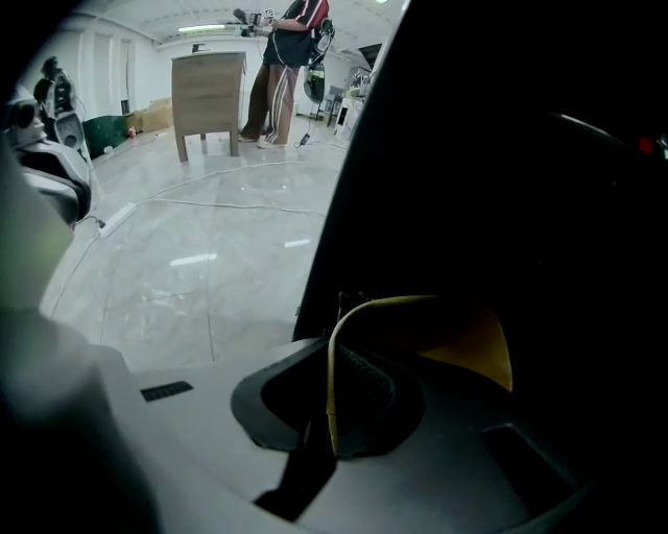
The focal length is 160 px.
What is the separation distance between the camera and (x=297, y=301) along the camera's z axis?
17.19 inches

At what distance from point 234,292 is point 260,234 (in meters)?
0.24

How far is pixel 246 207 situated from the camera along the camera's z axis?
0.62 meters

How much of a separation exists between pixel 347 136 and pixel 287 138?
2.13 meters

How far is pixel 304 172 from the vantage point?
977 mm

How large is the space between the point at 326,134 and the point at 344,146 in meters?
0.75

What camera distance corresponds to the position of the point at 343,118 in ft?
8.77

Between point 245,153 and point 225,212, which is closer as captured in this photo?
point 225,212

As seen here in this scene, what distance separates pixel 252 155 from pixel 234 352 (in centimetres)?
132.3

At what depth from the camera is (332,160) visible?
4.333ft

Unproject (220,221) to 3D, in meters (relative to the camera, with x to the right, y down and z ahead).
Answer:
(-0.449, -0.172, 0.533)

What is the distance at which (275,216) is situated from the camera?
2.062ft

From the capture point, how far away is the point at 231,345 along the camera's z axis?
0.32m

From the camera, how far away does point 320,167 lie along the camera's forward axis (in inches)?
43.84

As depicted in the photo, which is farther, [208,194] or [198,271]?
[208,194]

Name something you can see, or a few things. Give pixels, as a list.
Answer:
- bowl [454, 334]
- wooden cabinet [209, 93]
- dark fridge [501, 156]

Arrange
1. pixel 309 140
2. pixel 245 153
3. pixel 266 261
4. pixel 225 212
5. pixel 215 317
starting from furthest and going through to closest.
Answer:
1. pixel 309 140
2. pixel 245 153
3. pixel 225 212
4. pixel 266 261
5. pixel 215 317

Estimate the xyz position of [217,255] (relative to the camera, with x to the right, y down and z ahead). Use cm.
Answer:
(-38.3, -3.3, 44.8)
